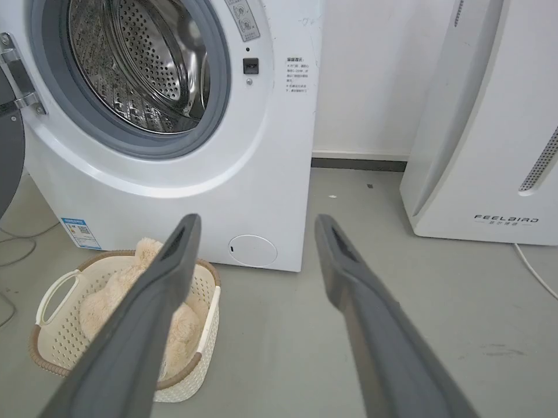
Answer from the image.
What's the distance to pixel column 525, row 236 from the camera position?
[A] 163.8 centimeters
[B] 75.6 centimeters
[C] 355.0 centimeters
B
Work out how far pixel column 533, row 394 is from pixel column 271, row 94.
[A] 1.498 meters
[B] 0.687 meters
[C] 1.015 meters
B
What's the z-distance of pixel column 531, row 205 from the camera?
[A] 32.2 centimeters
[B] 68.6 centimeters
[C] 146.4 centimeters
B
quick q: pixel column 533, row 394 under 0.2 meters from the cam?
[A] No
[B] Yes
A
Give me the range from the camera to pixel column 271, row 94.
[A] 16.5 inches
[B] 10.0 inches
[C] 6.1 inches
A
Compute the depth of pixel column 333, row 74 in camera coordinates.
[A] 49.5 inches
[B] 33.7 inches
B
